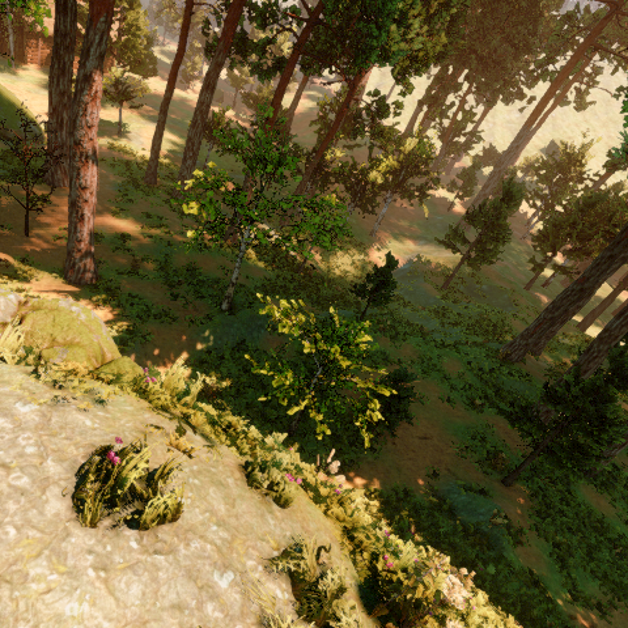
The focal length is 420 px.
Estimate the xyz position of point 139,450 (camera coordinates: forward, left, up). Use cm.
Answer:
(285, 126, -98)

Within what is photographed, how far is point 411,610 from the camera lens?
3.25 meters

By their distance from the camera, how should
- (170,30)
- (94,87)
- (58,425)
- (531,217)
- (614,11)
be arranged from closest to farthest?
(58,425), (94,87), (614,11), (531,217), (170,30)

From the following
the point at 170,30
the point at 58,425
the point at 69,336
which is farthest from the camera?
the point at 170,30

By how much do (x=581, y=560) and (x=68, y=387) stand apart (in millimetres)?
16665

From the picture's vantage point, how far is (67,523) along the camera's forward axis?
2.26 m

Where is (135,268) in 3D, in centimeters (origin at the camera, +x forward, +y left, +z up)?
(1890, 831, 203)

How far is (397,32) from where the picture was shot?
1981 centimetres

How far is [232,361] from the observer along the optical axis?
16391 mm

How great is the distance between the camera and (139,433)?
10.4ft

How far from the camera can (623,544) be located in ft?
49.5

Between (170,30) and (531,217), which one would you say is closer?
(531,217)

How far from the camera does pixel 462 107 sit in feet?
171

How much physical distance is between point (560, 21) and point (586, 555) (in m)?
47.7

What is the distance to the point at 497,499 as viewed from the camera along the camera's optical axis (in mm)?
14651

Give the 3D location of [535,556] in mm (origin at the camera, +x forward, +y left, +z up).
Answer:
(13245, -6879, -7639)

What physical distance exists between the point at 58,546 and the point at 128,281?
17.4m

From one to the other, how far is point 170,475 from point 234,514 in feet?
2.13

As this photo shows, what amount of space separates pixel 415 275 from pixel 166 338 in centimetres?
2410

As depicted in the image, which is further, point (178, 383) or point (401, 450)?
point (401, 450)

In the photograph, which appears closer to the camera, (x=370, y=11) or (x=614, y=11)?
(x=370, y=11)

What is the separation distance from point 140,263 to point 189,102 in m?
47.0

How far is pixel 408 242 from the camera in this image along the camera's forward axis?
42.6 m
